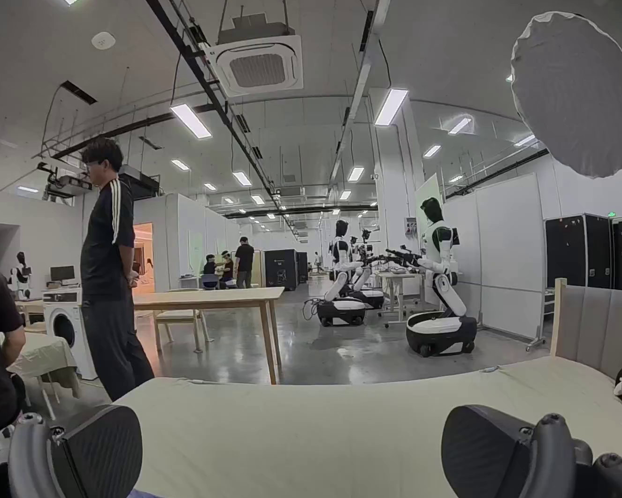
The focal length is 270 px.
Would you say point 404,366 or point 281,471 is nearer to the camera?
point 281,471

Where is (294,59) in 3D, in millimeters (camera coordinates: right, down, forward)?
(-149, -2185, 2602)

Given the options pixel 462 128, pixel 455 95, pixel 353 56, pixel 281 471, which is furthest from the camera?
pixel 462 128

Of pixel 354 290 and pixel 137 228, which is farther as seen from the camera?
pixel 137 228

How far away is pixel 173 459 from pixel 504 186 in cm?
351.8

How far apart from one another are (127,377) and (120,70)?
599.5cm

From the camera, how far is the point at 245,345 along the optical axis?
10.104 ft

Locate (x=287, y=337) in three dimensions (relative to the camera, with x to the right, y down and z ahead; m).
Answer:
(-0.300, 1.169, 3.405)

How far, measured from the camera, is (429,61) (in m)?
4.507

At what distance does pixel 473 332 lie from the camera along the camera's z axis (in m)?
2.206

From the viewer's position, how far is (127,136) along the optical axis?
20.126 ft

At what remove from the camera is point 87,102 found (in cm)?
430.8

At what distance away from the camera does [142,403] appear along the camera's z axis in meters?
0.765

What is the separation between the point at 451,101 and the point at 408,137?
193.2 centimetres

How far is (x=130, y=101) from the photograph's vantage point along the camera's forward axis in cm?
483.1

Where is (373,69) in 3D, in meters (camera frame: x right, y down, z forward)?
(1.424, -3.982, 5.002)

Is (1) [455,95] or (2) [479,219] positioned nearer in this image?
(2) [479,219]

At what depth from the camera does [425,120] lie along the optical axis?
687.5 cm

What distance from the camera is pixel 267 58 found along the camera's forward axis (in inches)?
99.40

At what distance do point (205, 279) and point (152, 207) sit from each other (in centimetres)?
269.4

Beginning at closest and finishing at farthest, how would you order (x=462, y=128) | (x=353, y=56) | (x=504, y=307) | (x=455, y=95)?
1. (x=504, y=307)
2. (x=353, y=56)
3. (x=455, y=95)
4. (x=462, y=128)

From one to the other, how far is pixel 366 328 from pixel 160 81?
6.300 m

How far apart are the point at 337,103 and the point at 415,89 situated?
200.5 centimetres
